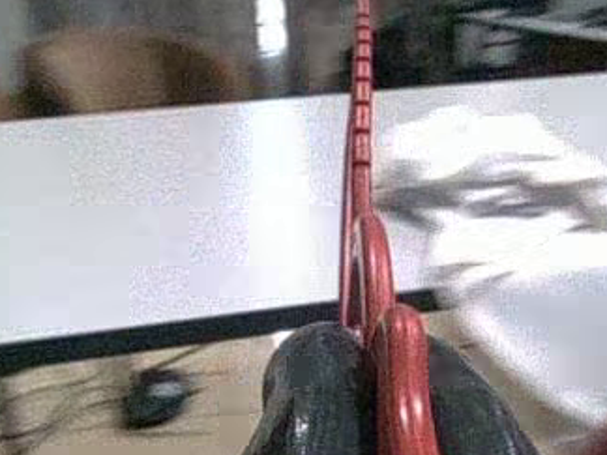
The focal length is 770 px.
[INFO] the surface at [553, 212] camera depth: 50.3 cm
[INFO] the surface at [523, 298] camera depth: 44.5 cm
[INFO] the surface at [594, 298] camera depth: 44.6 cm
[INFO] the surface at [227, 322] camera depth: 43.6 cm
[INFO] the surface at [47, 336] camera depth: 42.1 cm
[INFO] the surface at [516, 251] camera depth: 46.5 cm
